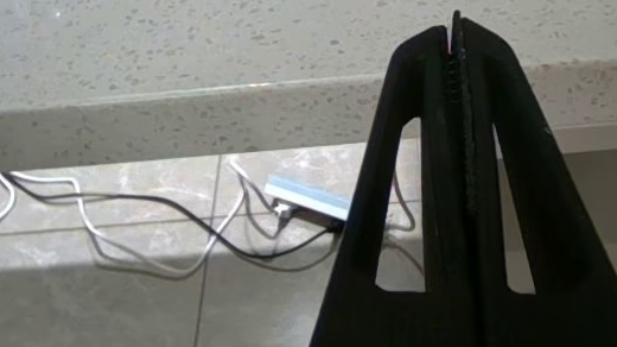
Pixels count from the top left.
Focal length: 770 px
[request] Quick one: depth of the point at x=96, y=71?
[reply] The camera is 344 millimeters from the point at x=96, y=71.
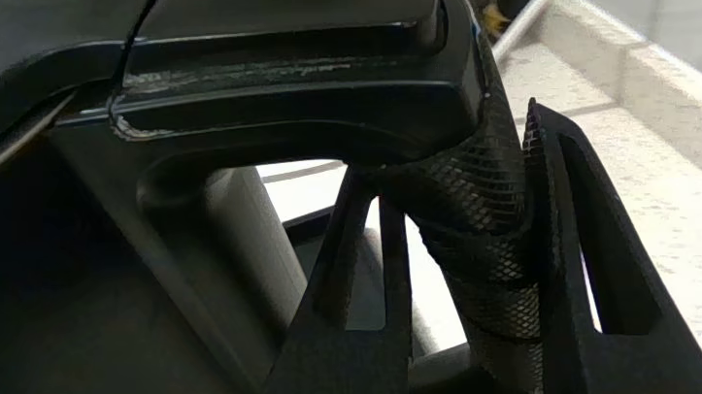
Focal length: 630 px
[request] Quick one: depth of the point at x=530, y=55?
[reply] The camera is 469 millimeters from the point at x=530, y=55.
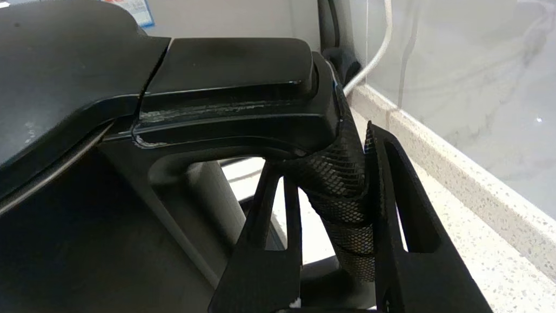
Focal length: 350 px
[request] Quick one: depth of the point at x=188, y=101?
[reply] The camera is 93 millimeters from the point at x=188, y=101.
